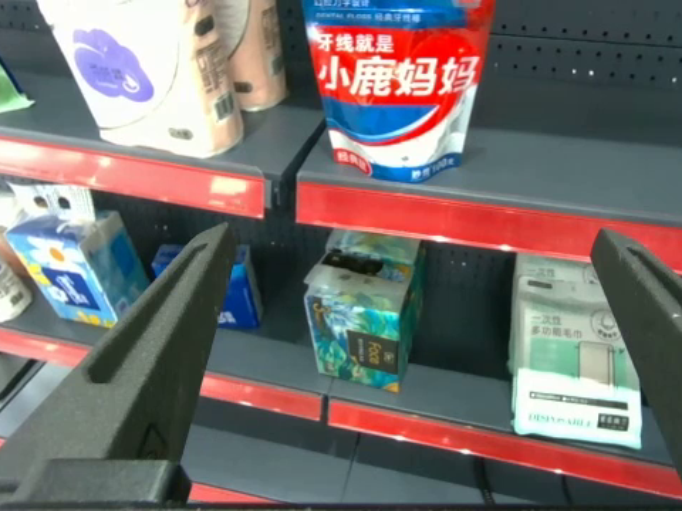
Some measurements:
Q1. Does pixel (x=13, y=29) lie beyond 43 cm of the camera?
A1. Yes.

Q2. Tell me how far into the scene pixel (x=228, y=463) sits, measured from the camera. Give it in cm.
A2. Approximately 95.5 cm.

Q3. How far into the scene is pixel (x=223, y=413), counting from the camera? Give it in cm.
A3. Approximately 102.7 cm.

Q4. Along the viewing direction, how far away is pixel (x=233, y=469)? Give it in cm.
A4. Approximately 94.6 cm.

